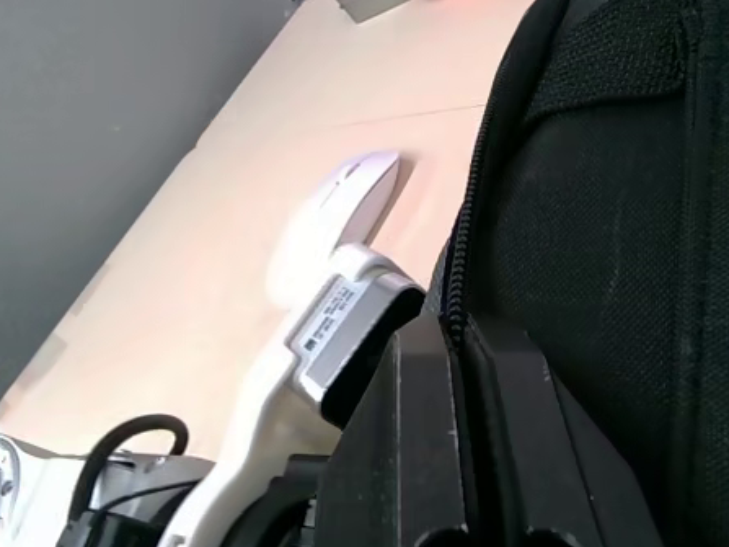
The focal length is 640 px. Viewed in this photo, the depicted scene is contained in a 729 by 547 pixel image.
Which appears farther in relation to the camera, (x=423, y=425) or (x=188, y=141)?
(x=188, y=141)

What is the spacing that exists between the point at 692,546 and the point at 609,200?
0.055 metres

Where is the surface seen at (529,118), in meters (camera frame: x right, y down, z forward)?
(0.033, -0.031, 0.128)

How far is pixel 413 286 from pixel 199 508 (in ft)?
0.240

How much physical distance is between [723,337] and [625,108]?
0.050 meters

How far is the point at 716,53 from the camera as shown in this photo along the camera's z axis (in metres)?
0.107

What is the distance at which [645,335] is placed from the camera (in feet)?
0.295

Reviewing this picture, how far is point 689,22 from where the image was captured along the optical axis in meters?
0.112

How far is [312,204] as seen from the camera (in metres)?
0.395

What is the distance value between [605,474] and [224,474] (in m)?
0.111

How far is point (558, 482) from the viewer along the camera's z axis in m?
0.062

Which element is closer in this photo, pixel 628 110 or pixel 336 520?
pixel 336 520

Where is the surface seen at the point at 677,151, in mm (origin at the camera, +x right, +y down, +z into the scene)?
(52, -20, 103)

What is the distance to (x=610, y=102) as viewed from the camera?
11.7 centimetres

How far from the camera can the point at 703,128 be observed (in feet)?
0.331

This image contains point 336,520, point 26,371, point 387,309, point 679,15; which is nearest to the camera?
point 336,520

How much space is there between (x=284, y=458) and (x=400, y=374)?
3.66 inches

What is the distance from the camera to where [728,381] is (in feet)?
0.261

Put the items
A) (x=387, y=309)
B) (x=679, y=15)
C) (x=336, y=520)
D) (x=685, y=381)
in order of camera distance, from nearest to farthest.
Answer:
(x=336, y=520)
(x=685, y=381)
(x=679, y=15)
(x=387, y=309)

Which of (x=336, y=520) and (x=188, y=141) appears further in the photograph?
(x=188, y=141)

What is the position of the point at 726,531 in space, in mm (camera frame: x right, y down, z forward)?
(42, 30, 73)

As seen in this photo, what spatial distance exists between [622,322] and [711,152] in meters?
0.031

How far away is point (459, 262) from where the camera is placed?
109 millimetres
